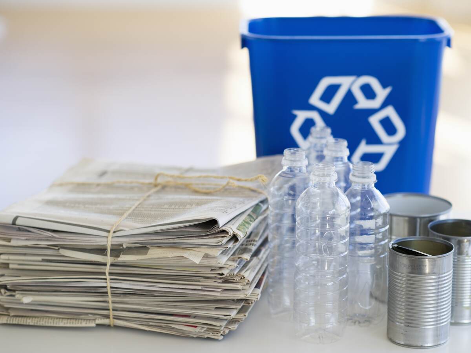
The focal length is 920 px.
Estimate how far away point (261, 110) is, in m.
1.380
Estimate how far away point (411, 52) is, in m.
1.314
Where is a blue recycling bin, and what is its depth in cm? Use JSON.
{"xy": [351, 88], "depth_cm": 134.9}
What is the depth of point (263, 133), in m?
1.390
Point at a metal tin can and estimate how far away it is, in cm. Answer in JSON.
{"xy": [419, 291], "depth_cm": 103.0}
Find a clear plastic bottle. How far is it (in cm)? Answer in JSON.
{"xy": [322, 258], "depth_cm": 109.9}
